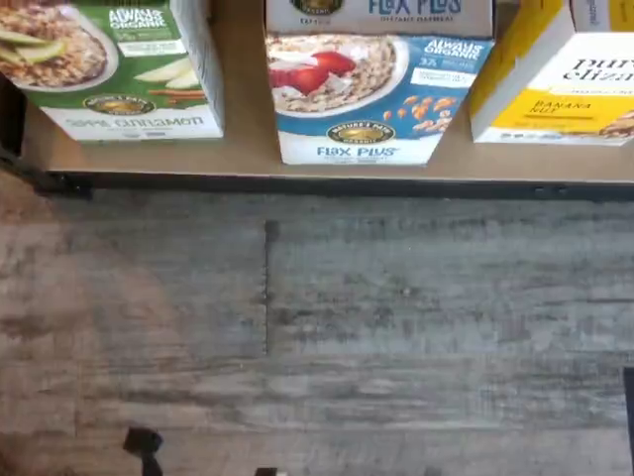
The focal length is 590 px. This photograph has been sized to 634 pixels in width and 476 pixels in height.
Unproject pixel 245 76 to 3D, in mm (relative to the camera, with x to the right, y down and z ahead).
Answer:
(-70, -150, 524)

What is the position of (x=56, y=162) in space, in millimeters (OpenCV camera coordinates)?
(-229, -74, 512)

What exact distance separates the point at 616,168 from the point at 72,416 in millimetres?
543

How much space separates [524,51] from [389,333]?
0.940 feet

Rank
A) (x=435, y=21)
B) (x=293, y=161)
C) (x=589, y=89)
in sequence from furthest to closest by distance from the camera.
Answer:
(x=293, y=161), (x=589, y=89), (x=435, y=21)

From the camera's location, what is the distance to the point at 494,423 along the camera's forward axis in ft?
1.86

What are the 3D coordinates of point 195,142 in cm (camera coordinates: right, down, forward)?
(-11.2, -9.2, 51.5)

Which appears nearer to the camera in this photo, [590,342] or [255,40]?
[255,40]

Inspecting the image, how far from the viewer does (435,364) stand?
1.878 feet

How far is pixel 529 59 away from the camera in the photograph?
0.39 meters

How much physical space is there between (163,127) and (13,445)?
1.102 ft

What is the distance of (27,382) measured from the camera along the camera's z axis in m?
0.57

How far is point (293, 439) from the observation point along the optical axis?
0.56 metres

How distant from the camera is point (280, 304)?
1.896 feet

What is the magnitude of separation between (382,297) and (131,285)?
24.4 centimetres

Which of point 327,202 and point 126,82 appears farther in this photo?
point 327,202

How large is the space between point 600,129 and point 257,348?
1.164 feet

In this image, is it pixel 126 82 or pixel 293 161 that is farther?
pixel 293 161

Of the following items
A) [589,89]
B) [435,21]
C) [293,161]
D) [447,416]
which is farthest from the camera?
[447,416]

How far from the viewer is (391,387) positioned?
569 mm

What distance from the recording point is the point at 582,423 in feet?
1.86

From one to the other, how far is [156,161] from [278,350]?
8.20 inches

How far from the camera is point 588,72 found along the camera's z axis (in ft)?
1.21
